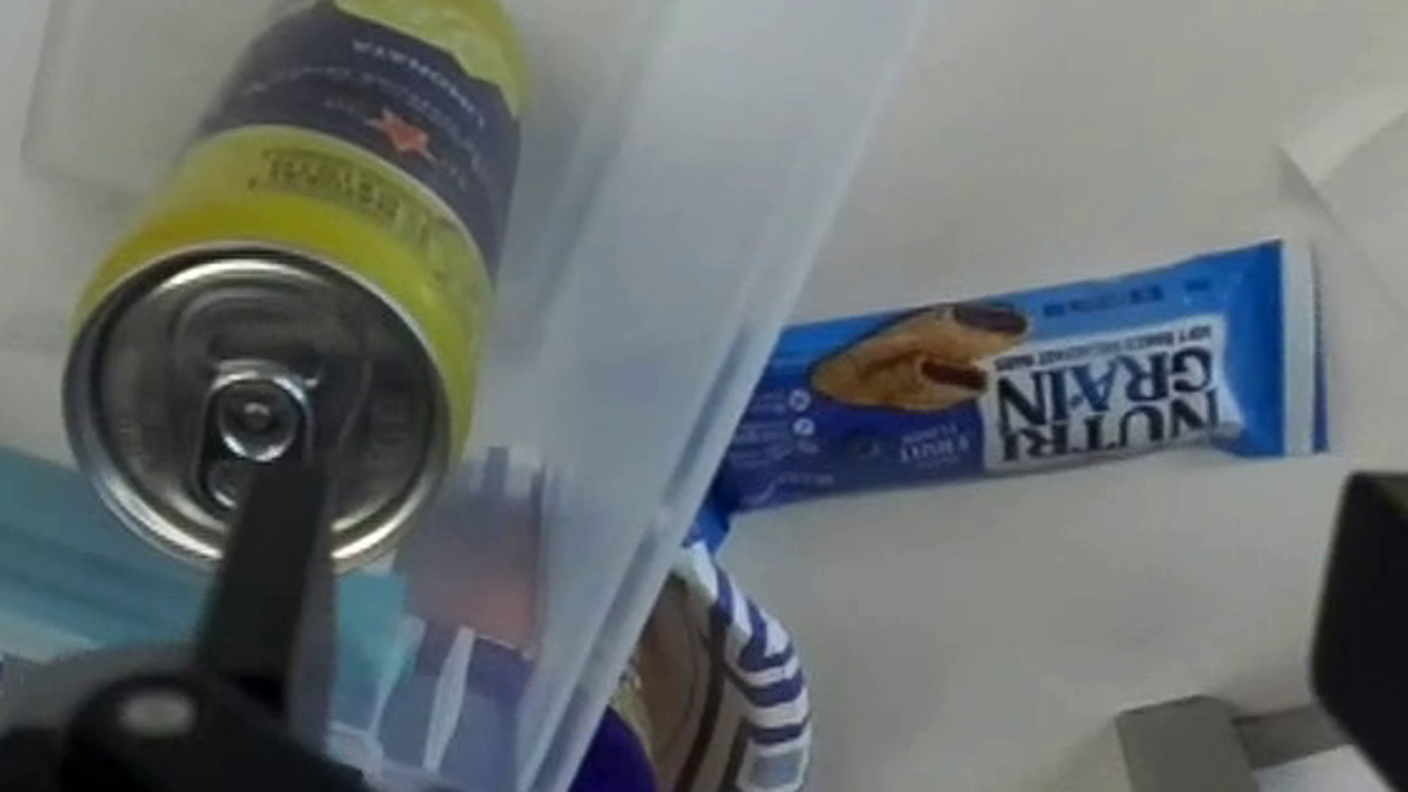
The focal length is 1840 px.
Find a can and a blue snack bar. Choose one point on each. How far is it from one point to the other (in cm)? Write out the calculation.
Can: pixel (290, 300), depth ≈ 24.7 cm
Blue snack bar: pixel (1105, 368), depth ≈ 38.6 cm
Offset across the image ≈ 15.7 cm
Depth offset = 38.6 - 24.7 = 13.9 cm
Distance = √(offset across the image² + depth offset²) = √(15.7² + 13.9²) = 21.0 cm
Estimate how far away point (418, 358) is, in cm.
24.9
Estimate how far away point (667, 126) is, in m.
0.387
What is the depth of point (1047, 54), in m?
0.373
